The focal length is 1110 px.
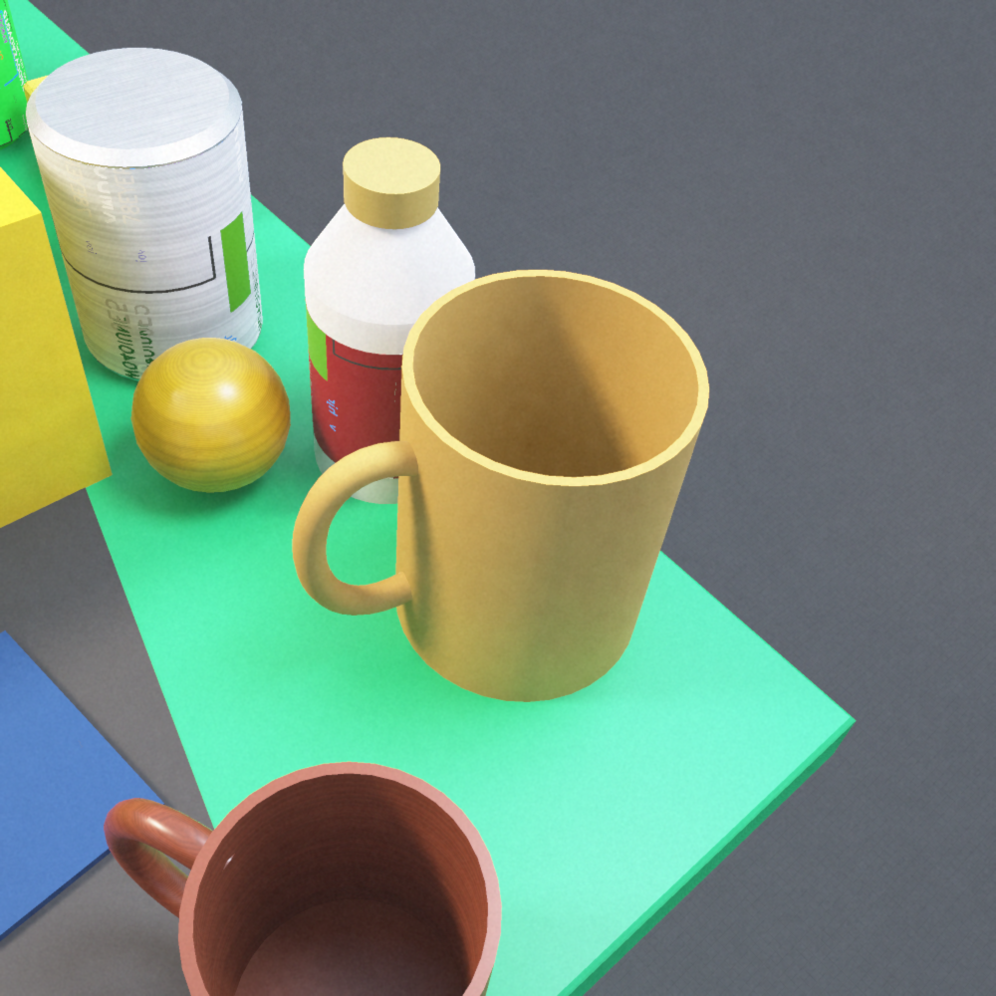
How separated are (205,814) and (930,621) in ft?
3.638

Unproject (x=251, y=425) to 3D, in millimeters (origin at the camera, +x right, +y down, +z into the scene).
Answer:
(-86, -25, 390)

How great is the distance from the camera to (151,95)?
39.6 centimetres

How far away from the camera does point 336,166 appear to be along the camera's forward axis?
1.746 metres

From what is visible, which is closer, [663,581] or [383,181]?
[383,181]

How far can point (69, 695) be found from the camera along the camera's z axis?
36.4cm

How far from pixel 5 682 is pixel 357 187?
0.639 ft

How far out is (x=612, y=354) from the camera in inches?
14.22

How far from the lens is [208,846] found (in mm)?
249

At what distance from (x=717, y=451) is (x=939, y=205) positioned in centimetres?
72.8

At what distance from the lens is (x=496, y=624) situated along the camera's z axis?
13.55 inches

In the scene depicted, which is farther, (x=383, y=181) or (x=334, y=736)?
(x=334, y=736)

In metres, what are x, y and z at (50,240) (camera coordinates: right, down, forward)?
(-0.204, -0.118, 0.509)

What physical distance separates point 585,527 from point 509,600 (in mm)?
41

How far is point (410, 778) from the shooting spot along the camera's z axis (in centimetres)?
26.4

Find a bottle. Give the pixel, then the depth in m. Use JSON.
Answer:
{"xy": [374, 297], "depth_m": 0.355}

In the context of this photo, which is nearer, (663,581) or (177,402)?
(177,402)

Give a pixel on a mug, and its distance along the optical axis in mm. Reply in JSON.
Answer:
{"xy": [322, 886], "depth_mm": 315}

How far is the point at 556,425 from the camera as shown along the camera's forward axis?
39.5 cm
